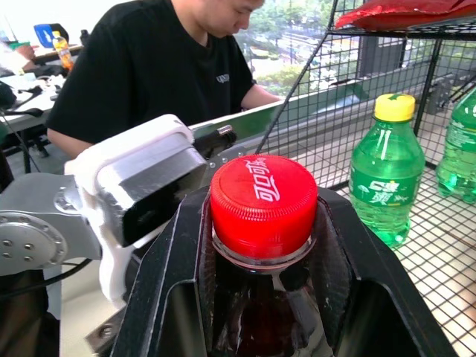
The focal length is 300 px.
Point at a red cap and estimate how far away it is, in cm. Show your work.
Pixel: (263, 200)
Endpoints: (211, 207), (316, 207)
Apparent size = 316 − 211 = 105 px
True size ≈ 2.7 cm
Depth = focal length × true size / apparent size = 300 × 2.7 / 105 = 7.7 cm
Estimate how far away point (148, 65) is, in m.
0.626
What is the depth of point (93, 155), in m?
0.099
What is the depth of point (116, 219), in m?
0.101
